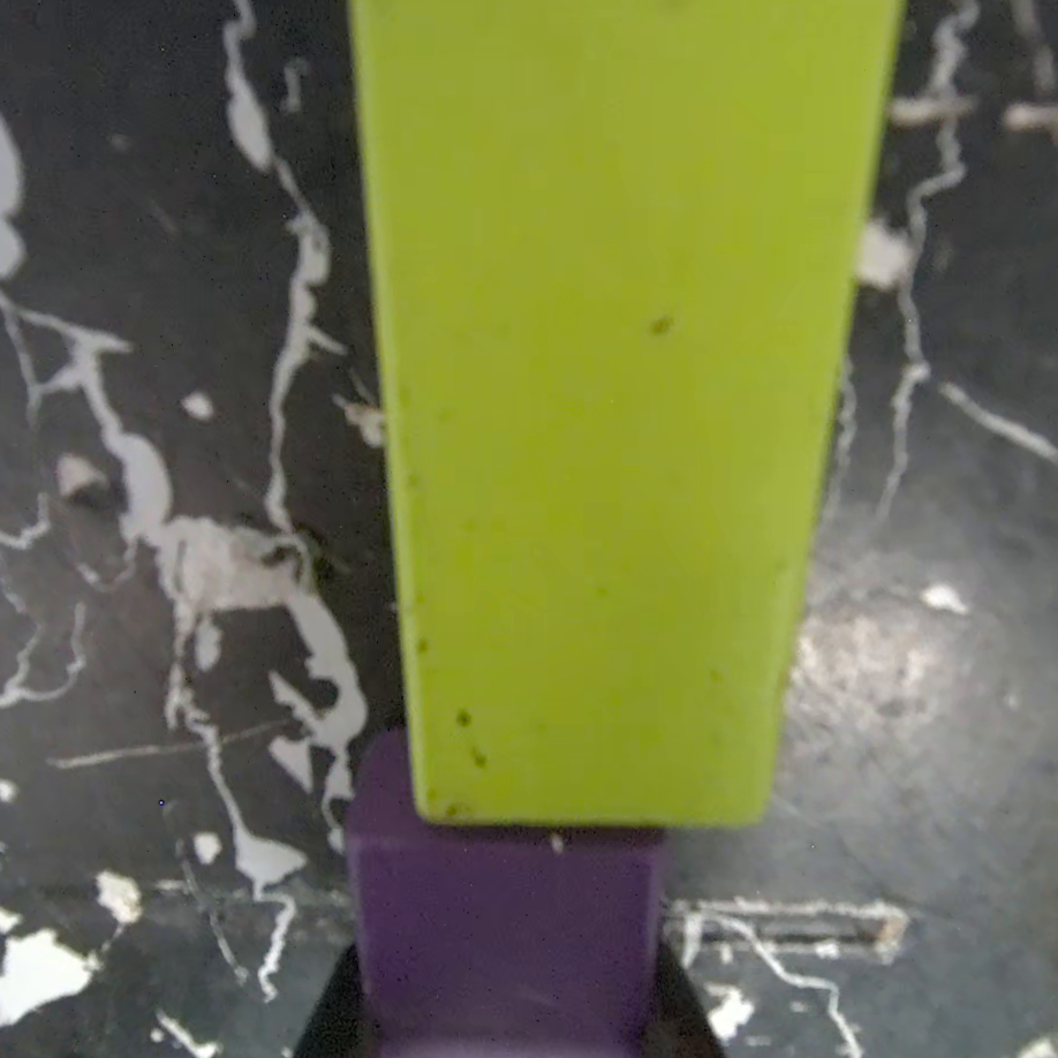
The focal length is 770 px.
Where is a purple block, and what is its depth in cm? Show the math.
Location: (508, 956)
Endpoints: (361, 973), (654, 989)
Apparent span = √((654 − 361)² + (989 − 973)²) = 293 px
True span ≈ 3.0 cm
Distance from the camera = focal length × true span / apparent span = 770 × 3.0 / 293 = 7.9 cm
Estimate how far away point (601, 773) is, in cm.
6.4
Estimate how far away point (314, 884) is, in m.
0.09
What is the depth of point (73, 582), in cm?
7.6
